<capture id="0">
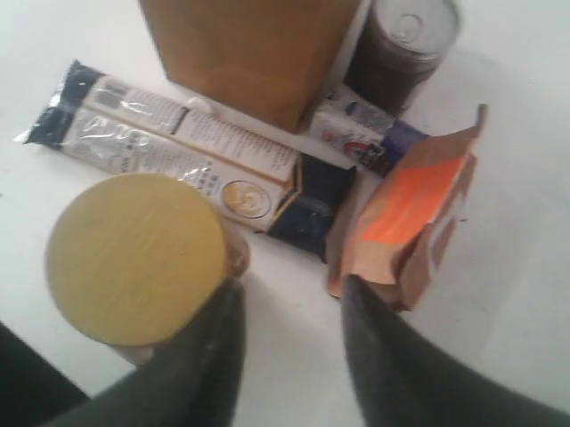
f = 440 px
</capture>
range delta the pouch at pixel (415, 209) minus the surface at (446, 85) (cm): -20.4
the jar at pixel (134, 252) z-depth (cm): 23.0
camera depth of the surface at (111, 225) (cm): 23.4
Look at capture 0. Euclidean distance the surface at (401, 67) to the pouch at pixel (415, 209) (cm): 14.6
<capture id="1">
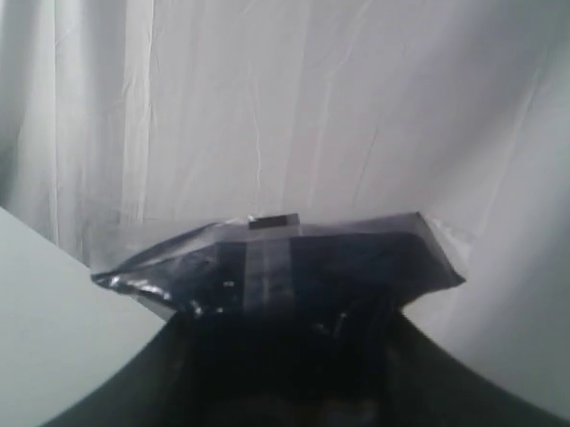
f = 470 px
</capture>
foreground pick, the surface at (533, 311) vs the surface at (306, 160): surface at (533, 311)
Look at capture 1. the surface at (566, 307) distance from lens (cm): 47.3
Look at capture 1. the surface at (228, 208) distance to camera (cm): 70.3
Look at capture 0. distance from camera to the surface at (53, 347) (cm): 36.0
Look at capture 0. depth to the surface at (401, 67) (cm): 35.4
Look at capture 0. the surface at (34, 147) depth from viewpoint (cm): 41.1
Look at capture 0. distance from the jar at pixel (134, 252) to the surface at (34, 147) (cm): 24.8
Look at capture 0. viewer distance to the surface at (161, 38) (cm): 37.8
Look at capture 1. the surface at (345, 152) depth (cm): 56.7
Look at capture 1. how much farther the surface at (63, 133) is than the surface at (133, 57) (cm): 16.5
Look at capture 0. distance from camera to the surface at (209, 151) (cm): 39.1
